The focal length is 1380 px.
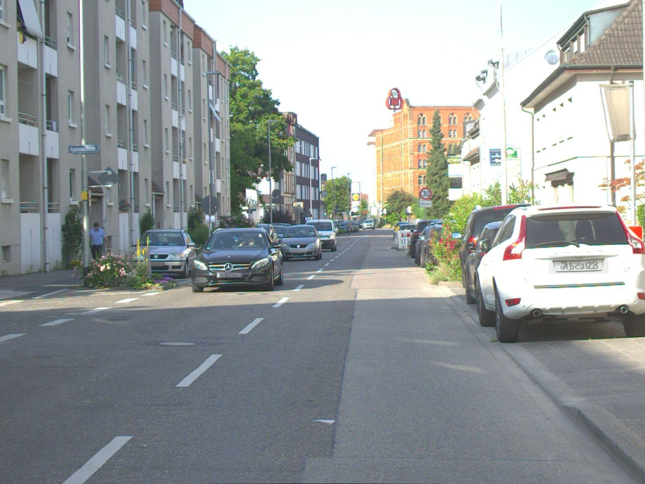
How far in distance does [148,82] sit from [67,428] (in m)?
53.9

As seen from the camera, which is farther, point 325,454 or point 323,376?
point 323,376

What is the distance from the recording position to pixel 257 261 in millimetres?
30631

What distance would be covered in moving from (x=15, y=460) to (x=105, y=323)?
11995 mm

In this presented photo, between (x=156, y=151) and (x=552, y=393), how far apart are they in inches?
2083

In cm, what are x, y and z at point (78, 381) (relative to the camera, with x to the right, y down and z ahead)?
(-232, 132, 1311)

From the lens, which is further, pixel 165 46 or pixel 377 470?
pixel 165 46

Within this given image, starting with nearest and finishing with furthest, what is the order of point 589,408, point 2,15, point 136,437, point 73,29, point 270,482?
point 270,482, point 136,437, point 589,408, point 2,15, point 73,29

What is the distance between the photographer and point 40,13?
42.7m

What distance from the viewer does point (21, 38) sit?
40.7 metres

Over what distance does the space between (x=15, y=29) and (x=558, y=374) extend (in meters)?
29.8

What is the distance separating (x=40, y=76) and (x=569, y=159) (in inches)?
885

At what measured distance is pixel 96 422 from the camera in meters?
10.4

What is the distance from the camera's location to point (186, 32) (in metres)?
75.8

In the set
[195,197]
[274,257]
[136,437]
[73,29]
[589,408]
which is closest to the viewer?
[136,437]

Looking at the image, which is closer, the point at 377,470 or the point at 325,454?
the point at 377,470

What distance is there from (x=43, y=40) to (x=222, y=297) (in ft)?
62.4

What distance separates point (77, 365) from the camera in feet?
47.8

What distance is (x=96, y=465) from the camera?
8435mm

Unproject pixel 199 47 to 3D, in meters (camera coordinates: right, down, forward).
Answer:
(-7.07, -11.11, 79.43)

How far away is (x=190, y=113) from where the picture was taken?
7576cm

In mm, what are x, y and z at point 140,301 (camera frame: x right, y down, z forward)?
(-3492, 1140, 26480)

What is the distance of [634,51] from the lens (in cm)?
5032
